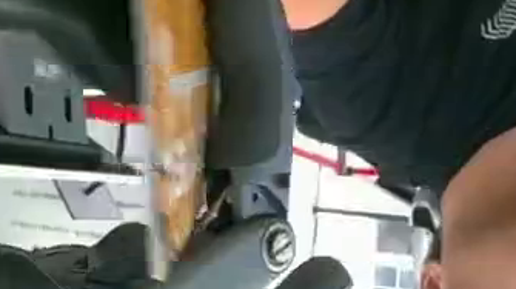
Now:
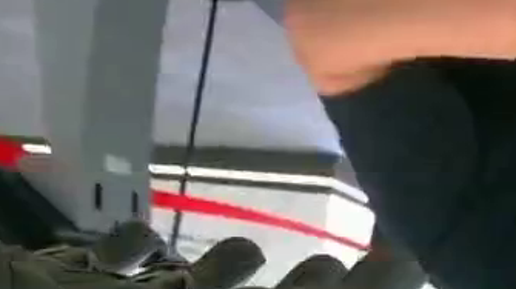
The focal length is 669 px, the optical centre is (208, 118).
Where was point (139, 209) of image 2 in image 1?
[72, 114]
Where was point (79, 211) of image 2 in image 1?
[9, 116]
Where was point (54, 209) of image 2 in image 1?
out of view
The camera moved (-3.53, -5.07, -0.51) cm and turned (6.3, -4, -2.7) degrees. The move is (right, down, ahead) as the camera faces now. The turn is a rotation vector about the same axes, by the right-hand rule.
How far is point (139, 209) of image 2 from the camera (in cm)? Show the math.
Same point in image 1: (72, 114)
Lens distortion: small
Without the rotation = (72, 114) rotated by (-6.3, 4, 2.7) degrees = (118, 182)
Shift in y = 182 - 209 = -27 px
Pixels from centre = 182 - 118 = 64 px
Depth = (focal length · move down - pixels from centre · move ahead) / shift = (669 · (-5.07) - 64 · (-0.51)) / (-27) = (-3391.83 - (-32.64)) / (-27) = -3359.19 / (-27) = 124.4 cm
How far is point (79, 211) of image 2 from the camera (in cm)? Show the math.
Same point in image 1: (9, 116)
Lens distortion: small
Without the rotation = (9, 116) rotated by (-6.3, 4, 2.7) degrees = (57, 181)
Shift in y = 181 - 211 = -30 px
Pixels from centre = 181 - 118 = 63 px
Depth = (focal length · move down - pixels from centre · move ahead) / shift = (669 · (-5.07) - 63 · (-0.51)) / (-30) = (-3391.83 - (-32.13)) / (-30) = -3359.7 / (-30) = 112.0 cm
